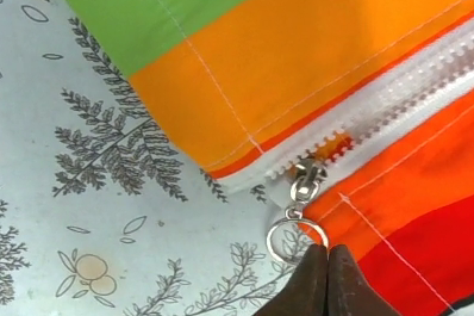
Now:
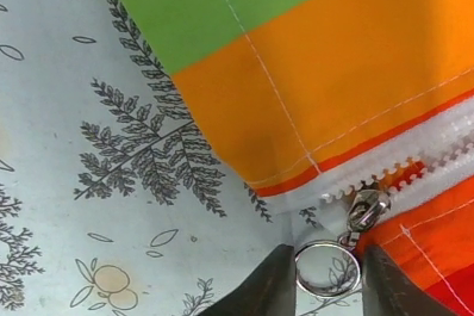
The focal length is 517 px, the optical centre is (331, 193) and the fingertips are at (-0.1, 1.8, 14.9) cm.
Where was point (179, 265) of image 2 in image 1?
[150, 248]
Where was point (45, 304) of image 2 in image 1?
[33, 296]
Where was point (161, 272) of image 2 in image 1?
[135, 257]
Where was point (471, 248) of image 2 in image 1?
[403, 208]
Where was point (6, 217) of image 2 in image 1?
out of view
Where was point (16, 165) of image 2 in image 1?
[0, 170]
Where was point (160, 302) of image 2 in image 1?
[136, 285]
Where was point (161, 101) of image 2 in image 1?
[122, 104]
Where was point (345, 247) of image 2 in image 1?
[296, 221]
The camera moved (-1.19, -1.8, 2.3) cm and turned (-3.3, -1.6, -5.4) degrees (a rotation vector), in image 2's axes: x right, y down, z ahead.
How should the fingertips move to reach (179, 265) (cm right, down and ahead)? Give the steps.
In image 1: (150, 248)
Lens distortion: small
With the camera's turn undone = (150, 248) rotated by (3.3, 1.6, 5.4) degrees = (164, 201)
Disparity in y = 201 - 265 = -64 px
Pixels from centre = 201 - 193 = 8 px
Depth = (focal length × move down - pixels from centre × move ahead) / disparity = (517 × (-1.8) - 8 × 2.3) / (-64) = (-930.6 - 18.4) / (-64) = -949 / (-64) = 14.8 cm
Right of the camera = (x - centre x) × depth / focal length = (179 - 331) × 14.8 / 517 = -4.4 cm
Down from the camera = (y - centre y) × depth / focal length = (265 - 193) × 14.8 / 517 = 2.1 cm
Offset = (right, down, depth) - fingertips = (-4.4, 2.1, 14.8) - (-0.1, 1.8, 14.9) = (-4.3, 0.3, -0.1) cm
If I closed now, would that point be between the fingertips? maybe
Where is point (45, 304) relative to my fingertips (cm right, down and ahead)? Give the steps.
In image 1: (33, 296)
Lens distortion: small
With the camera's turn undone = (33, 296) rotated by (3.3, 1.6, 5.4) degrees = (47, 237)
Disparity in y = 237 - 304 = -67 px
Pixels from centre = 237 - 193 = 44 px
Depth = (focal length × move down - pixels from centre × move ahead) / disparity = (517 × (-1.8) - 44 × 2.3) / (-67) = (-930.6 - 101.2) / (-67) = -1031.8 / (-67) = 15.4 cm
Right of the camera = (x - centre x) × depth / focal length = (45 - 331) × 15.4 / 517 = -8.5 cm
Down from the camera = (y - centre y) × depth / focal length = (304 - 193) × 15.4 / 517 = 3.3 cm
Offset = (right, down, depth) - fingertips = (-8.5, 3.3, 15.4) - (-0.1, 1.8, 14.9) = (-8.4, 1.5, 0.5) cm
If I closed now, would that point be between the fingertips? no
